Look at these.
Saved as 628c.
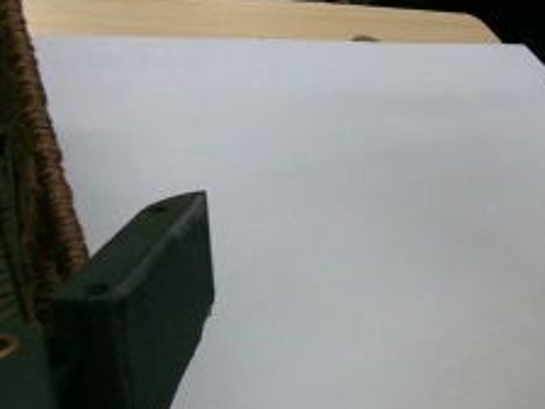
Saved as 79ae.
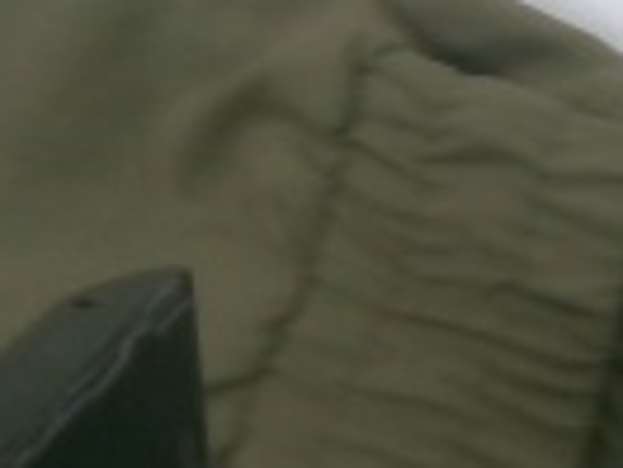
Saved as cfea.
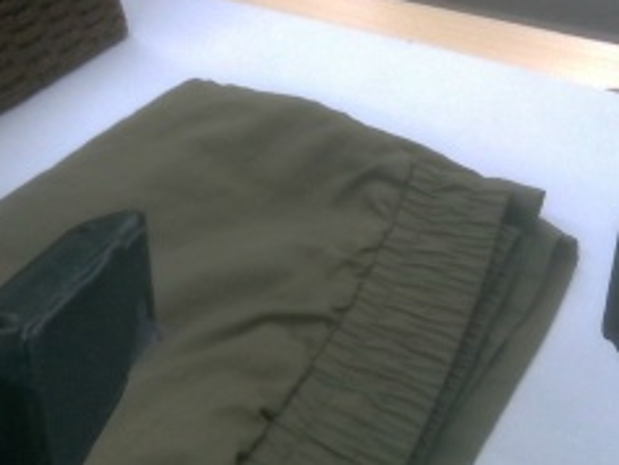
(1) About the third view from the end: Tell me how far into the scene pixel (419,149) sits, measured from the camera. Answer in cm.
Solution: 46.3 cm
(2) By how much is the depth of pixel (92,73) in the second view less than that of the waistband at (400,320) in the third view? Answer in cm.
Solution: 4.5 cm
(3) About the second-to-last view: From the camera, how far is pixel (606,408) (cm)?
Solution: 12.4 cm
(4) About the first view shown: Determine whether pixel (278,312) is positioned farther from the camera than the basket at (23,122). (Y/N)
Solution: Y
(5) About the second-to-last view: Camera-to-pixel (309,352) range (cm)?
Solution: 14.4 cm
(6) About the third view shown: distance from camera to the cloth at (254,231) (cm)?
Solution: 28.5 cm
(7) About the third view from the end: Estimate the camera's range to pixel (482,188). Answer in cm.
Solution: 45.5 cm
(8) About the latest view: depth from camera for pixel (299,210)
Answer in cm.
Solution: 29.3 cm
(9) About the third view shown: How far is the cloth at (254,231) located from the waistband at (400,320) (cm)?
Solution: 9.3 cm
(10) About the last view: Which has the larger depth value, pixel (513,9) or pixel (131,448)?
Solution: Pixel (513,9)
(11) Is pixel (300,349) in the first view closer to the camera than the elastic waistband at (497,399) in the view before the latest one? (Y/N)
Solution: N
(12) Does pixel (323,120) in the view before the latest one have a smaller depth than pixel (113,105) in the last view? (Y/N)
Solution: Y
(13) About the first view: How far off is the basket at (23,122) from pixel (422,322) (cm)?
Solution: 25.9 cm
